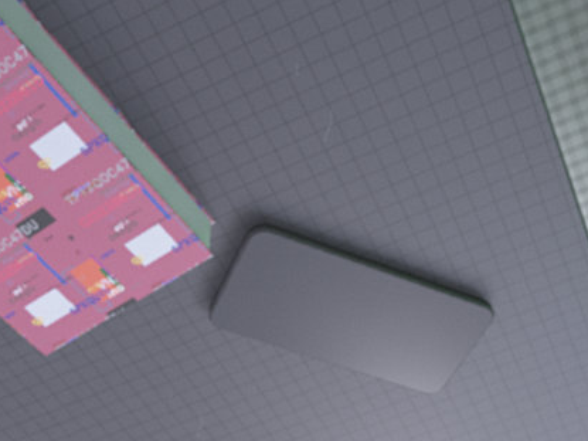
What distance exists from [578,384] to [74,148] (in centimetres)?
35.7

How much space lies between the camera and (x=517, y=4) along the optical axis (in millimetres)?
1268

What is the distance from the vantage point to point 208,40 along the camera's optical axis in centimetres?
39.8

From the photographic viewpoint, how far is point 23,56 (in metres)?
0.362

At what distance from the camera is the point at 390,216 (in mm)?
460

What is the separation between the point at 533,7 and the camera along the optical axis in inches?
50.05

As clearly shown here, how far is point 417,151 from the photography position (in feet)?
1.436

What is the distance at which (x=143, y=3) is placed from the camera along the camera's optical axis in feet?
1.267

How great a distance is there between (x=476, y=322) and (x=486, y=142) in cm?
11.8

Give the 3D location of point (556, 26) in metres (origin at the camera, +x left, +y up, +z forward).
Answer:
(-0.413, 0.307, 1.290)

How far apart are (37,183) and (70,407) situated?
7.54 inches

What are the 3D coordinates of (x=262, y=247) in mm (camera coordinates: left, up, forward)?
(18, -15, 457)

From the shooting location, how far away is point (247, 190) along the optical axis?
0.446 m
